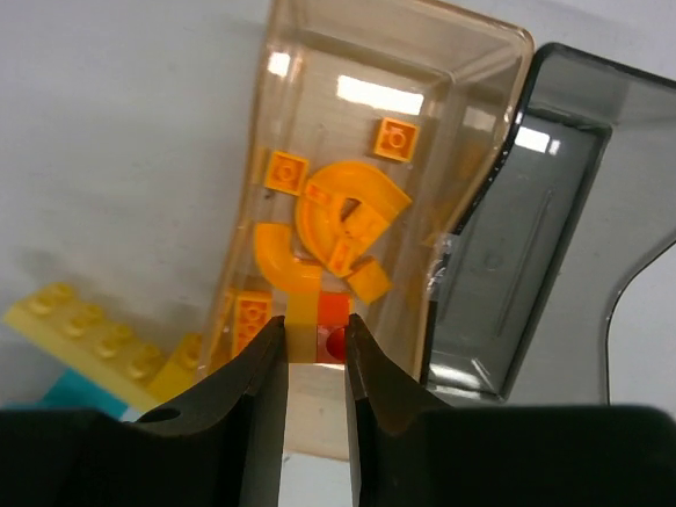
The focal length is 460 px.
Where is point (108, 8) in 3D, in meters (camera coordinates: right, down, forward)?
(-0.094, -0.100, 0.188)

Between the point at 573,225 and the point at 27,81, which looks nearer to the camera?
the point at 27,81

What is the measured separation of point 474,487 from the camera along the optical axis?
3.0cm

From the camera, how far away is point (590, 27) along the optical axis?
8.01 inches

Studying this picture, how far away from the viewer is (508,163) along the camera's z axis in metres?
0.21

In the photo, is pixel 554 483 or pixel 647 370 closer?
pixel 554 483

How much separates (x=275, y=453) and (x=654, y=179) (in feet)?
0.71

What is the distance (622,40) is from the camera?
0.21 metres

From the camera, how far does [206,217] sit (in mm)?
211

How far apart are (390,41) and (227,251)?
11.3 cm

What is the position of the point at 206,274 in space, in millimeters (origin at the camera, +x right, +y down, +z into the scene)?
(-62, 10, 217)

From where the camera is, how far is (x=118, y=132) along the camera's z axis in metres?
0.20

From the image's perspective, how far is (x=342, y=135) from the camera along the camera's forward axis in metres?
0.21

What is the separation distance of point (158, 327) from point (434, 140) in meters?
0.16

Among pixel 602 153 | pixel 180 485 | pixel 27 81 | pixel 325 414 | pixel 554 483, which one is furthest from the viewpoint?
pixel 325 414

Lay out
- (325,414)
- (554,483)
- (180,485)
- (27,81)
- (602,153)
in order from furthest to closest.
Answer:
(325,414)
(602,153)
(27,81)
(180,485)
(554,483)

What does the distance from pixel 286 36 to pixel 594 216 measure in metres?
0.17

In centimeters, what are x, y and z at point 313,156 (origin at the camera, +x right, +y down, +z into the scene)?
(-1.1, -4.4, 20.7)

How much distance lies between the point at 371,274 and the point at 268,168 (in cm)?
6.5

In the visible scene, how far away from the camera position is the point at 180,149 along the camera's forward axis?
0.20 m

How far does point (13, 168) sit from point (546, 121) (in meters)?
0.24

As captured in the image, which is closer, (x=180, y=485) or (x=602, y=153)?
(x=180, y=485)

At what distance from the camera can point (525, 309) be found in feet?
0.76
